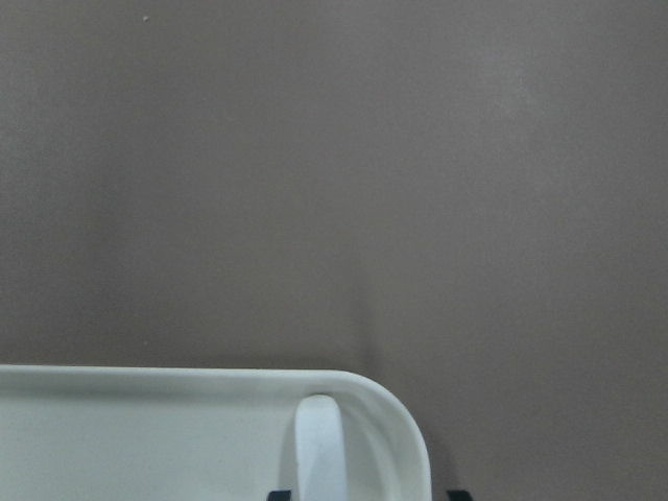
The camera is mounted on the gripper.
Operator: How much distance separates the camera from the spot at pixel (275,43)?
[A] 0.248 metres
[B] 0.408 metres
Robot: [A] 0.248 metres
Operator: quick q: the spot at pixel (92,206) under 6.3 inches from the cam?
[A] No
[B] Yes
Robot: [A] No
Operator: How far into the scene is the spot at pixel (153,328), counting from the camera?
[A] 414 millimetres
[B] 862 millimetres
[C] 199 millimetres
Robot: [C] 199 millimetres
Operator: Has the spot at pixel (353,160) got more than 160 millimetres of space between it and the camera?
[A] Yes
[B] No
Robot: [A] Yes
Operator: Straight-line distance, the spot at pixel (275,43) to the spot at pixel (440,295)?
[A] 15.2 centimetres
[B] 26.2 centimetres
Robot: [A] 15.2 centimetres
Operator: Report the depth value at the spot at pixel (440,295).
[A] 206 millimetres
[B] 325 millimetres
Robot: [A] 206 millimetres
